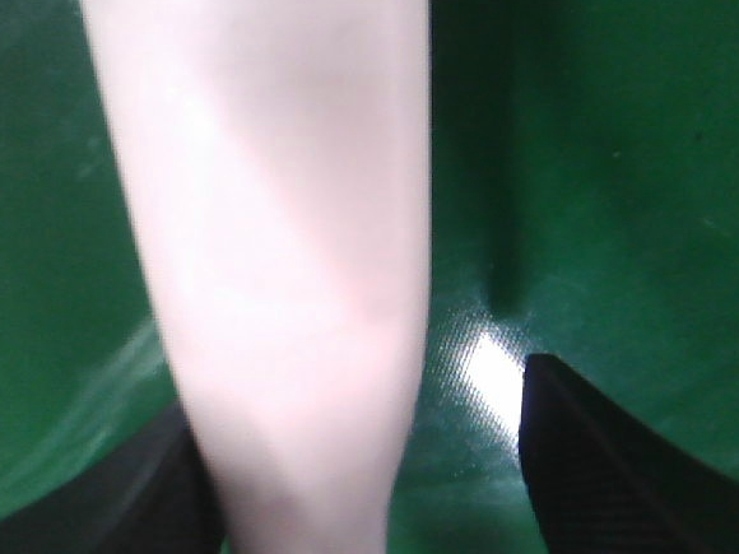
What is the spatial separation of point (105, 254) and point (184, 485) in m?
0.078

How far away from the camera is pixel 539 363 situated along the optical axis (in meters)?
0.113

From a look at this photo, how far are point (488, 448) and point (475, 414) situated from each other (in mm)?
11

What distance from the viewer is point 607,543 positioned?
8.3cm

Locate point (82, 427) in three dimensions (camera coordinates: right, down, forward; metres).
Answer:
(-0.077, 0.040, 0.174)

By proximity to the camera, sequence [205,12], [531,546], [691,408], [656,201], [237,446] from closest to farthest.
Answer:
[205,12], [237,446], [656,201], [691,408], [531,546]

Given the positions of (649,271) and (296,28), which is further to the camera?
(649,271)

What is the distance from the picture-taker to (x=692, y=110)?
0.126 meters

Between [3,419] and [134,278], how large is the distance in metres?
0.061

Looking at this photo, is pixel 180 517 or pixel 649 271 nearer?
pixel 180 517

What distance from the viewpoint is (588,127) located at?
0.129 metres

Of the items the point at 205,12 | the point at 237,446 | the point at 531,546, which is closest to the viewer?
the point at 205,12

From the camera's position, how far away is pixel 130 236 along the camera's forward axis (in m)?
0.144

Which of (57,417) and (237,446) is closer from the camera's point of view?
(237,446)

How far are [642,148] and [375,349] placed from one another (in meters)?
0.077

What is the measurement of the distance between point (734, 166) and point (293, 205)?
0.330 ft

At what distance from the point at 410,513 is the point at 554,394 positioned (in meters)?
0.092

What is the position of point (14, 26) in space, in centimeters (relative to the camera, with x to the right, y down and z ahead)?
(-7.3, -5.2, 13.0)

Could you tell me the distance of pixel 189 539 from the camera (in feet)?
0.305

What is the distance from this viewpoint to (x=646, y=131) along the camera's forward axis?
0.128 metres

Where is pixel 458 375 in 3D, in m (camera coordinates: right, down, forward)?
(0.022, 0.024, 0.156)

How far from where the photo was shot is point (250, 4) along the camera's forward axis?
6.9 centimetres

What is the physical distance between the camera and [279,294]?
0.084 meters
